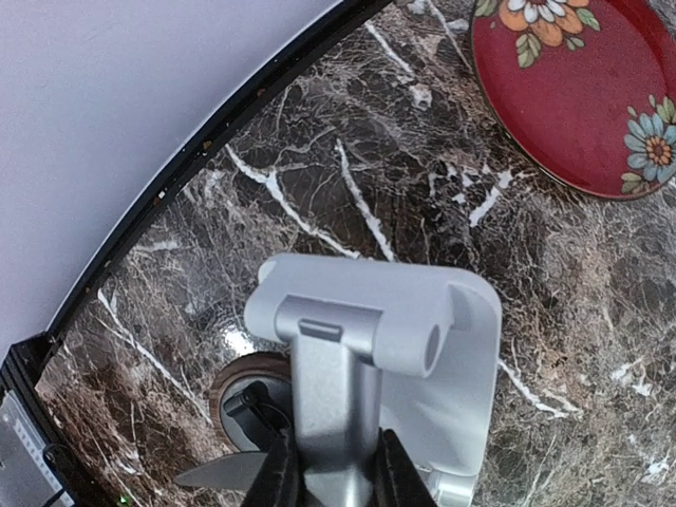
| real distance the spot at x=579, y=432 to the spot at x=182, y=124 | 0.355m |
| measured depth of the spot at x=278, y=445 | 0.082m |
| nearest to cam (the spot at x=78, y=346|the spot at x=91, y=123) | the spot at x=91, y=123 |
